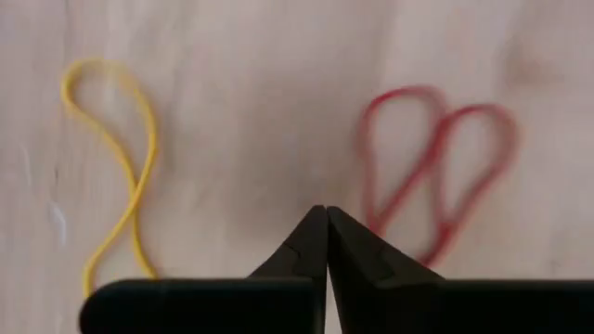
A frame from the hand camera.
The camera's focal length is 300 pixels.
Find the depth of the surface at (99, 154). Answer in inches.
4.0 inches
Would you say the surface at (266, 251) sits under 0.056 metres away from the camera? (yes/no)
no
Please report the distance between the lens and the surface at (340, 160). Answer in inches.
4.4 inches
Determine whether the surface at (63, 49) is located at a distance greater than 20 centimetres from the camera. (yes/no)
no
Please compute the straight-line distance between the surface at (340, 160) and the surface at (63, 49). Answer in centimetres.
9.9 centimetres
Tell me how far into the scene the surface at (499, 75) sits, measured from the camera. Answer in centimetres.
11.1 centimetres
